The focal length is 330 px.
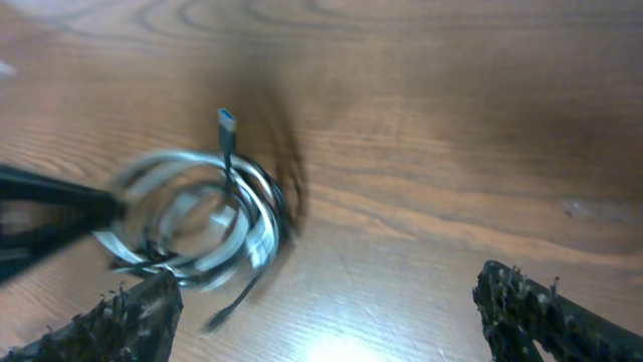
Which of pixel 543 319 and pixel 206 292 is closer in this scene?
pixel 543 319

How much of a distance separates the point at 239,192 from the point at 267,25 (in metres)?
0.206

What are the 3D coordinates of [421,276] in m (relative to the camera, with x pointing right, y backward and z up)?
(0.084, -0.265, -0.079)

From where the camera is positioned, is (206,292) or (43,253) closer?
(43,253)

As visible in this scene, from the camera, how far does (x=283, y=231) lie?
0.320m

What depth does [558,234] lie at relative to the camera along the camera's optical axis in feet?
0.777

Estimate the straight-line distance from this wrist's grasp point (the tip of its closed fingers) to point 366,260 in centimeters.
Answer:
19.8

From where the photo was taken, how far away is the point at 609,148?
0.237 m

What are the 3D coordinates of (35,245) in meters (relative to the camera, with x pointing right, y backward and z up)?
(-0.160, -0.183, -0.038)

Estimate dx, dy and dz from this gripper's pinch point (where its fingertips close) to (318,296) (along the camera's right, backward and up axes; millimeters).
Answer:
(1, -199, -70)

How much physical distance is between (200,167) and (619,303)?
0.383 m

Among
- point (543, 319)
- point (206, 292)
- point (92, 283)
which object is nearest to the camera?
point (543, 319)

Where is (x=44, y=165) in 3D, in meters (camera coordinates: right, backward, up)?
(-0.421, -0.496, 0.022)

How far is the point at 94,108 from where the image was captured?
480 mm

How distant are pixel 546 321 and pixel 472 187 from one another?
216 millimetres

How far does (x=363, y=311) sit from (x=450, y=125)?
6.96 inches

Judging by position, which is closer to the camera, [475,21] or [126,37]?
[475,21]

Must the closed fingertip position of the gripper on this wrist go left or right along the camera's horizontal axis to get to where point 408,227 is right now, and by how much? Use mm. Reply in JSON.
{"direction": "right", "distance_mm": 77}

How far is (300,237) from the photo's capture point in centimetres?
31.2

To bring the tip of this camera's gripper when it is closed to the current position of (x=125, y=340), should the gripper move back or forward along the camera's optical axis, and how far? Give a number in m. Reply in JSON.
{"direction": "back", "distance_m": 0.026}

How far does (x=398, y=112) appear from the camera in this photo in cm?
30.3

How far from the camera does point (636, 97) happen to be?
0.238m

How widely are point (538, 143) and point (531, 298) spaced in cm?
22.5

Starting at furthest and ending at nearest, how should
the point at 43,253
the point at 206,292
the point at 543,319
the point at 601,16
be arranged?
the point at 206,292, the point at 601,16, the point at 43,253, the point at 543,319

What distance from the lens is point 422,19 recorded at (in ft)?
1.032

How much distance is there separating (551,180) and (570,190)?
1.4 centimetres

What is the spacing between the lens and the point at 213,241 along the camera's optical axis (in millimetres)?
348
